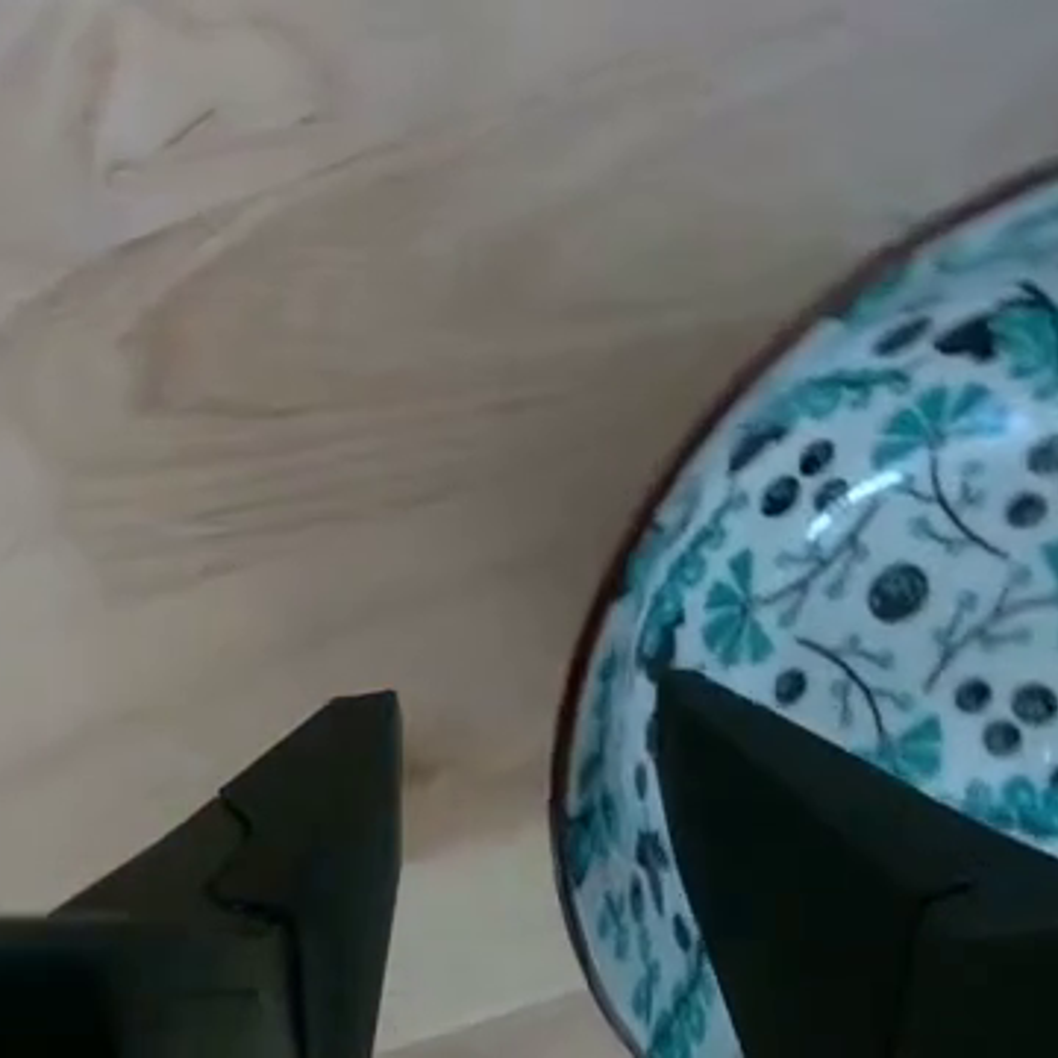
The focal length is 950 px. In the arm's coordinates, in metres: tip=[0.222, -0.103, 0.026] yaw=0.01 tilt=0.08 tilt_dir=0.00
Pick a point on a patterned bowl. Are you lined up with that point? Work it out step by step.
Patterned bowl: pixel (1038, 559)
Going straight down, the gripper lands at: (477, 579)
Error right in the picture ~ 0.083 m
Error up in the picture ~ 0.004 m
Picture right, in the arm's axes = (cos(yaw), sin(yaw)) = (cos(0.01), sin(0.01)) = (1.000, 0.010)
Picture up, in the arm's axes = (-sin(yaw), cos(yaw)) = (-0.010, 1.000)
Move = error right * picture right + error up * picture up = 0.083 * (1.000, 0.010) + 0.004 * (-0.010, 1.000) = (0.083, 0.005) m
Goal = tip + move = (0.222, -0.103) + (0.083, 0.005) = (0.305, -0.098) m
Distance to move = sqrt(0.083**2 + 0.005**2) = 0.083 m
Lined up (within 0.02 m)? 0.083 >= 0.02, so no
